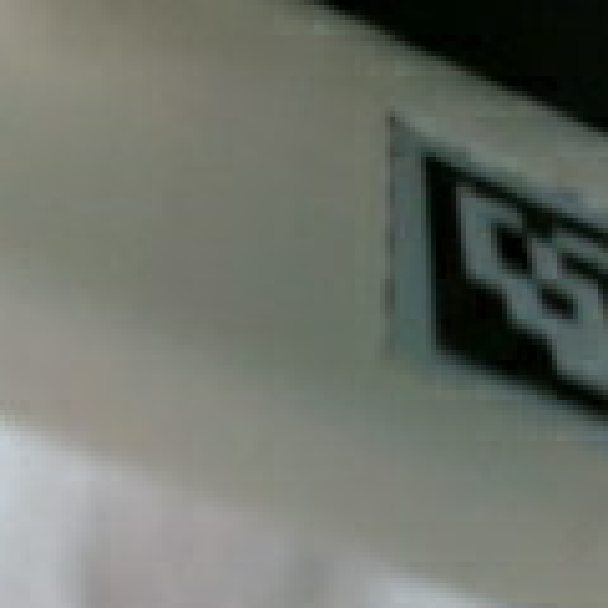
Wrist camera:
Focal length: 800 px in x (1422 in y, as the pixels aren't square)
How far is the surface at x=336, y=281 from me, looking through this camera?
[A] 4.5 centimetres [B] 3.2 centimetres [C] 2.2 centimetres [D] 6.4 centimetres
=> [A]
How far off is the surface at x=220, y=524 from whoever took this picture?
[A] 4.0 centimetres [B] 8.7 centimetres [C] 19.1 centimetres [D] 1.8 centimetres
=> [B]
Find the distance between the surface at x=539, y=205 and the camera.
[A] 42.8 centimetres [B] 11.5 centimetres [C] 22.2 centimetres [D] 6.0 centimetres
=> [D]
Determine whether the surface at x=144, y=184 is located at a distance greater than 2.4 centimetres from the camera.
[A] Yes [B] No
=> [A]
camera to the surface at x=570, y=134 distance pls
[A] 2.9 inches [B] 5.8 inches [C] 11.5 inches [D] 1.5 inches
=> [A]
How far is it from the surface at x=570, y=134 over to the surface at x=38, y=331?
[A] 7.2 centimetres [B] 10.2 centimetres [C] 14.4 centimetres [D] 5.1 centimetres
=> [D]
